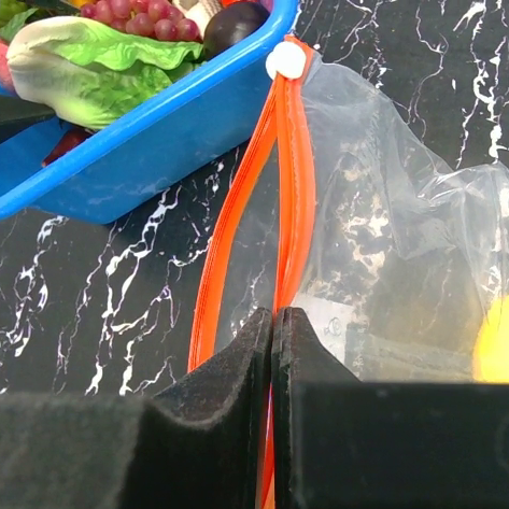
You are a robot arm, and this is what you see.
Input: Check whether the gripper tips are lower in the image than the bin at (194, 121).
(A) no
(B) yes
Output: B
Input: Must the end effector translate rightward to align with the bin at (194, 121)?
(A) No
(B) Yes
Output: A
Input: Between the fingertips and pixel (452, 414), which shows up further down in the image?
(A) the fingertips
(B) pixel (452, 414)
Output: B
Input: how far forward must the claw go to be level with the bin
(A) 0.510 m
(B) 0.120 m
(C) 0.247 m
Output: C
